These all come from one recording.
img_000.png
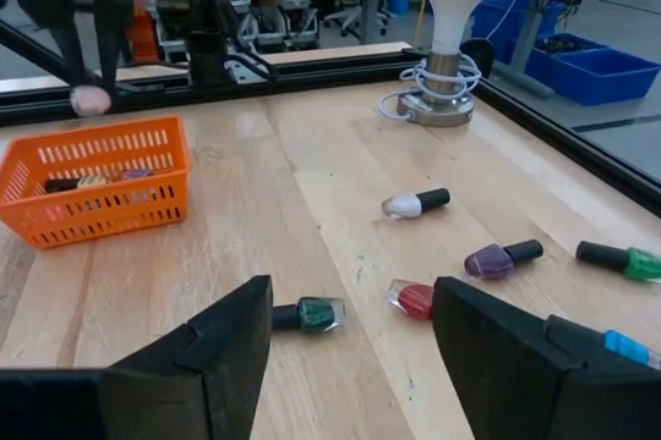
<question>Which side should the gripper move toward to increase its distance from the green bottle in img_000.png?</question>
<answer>left</answer>
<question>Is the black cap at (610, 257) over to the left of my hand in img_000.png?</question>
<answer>Nope</answer>
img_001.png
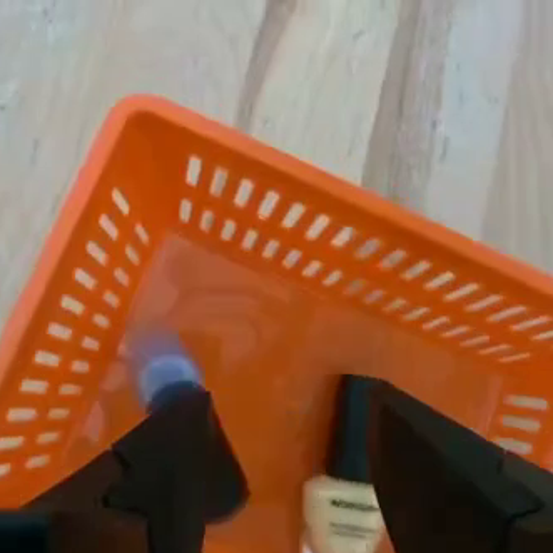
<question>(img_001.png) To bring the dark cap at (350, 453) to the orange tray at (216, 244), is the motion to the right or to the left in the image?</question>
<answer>left</answer>
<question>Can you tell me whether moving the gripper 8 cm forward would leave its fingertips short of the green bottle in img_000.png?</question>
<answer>Yep</answer>
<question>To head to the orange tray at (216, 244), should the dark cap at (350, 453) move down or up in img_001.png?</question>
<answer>up</answer>
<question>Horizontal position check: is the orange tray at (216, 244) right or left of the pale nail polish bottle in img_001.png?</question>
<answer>left</answer>
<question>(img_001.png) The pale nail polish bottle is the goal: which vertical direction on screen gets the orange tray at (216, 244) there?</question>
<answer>down</answer>
